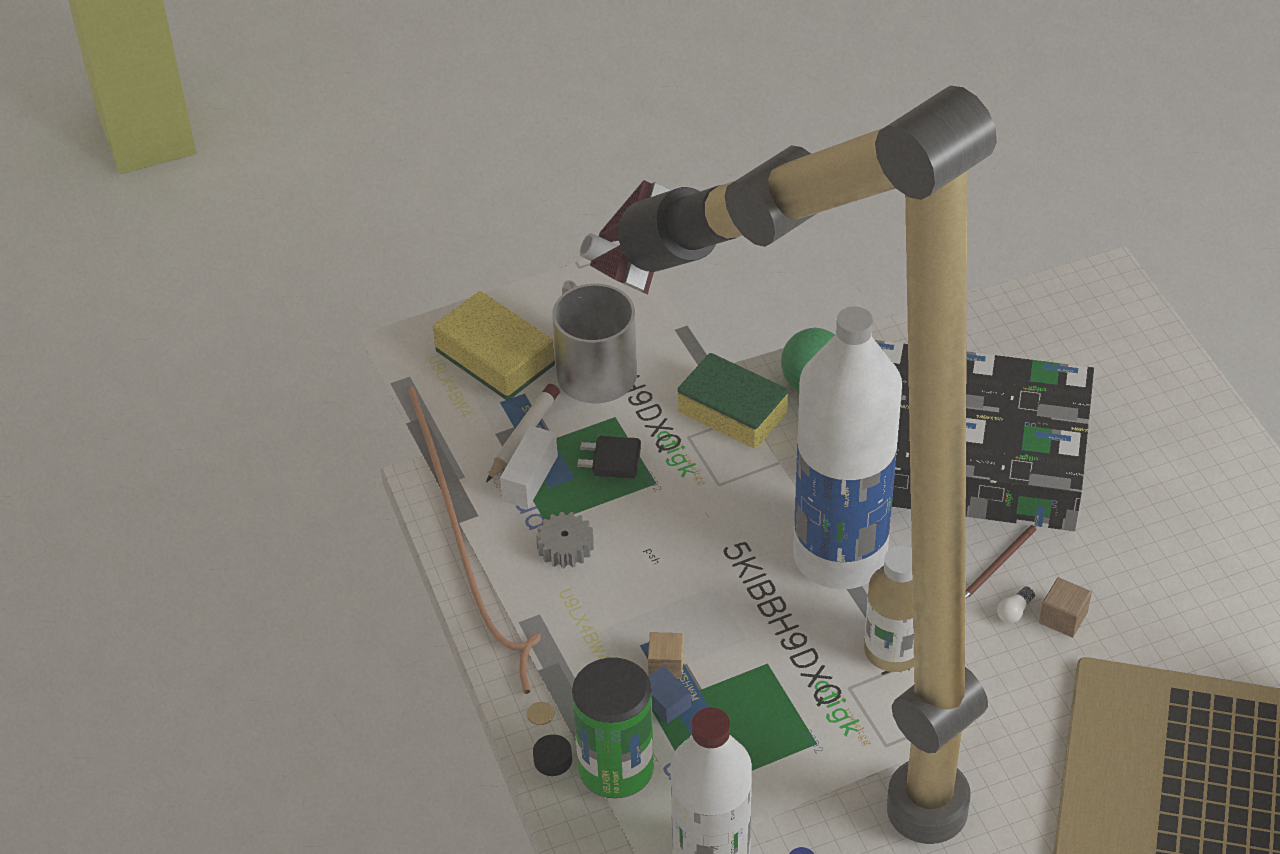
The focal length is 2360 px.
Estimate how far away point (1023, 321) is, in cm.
240.5
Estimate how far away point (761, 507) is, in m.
2.25
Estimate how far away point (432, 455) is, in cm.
229.2
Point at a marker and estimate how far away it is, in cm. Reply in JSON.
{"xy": [523, 427], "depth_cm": 230.2}
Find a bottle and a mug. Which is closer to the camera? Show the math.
Bottle: at (891, 613), depth ≈ 205.2 cm
Mug: at (594, 342), depth ≈ 227.6 cm
Depths: 205.2 < 227.6
Closer to the camera: bottle
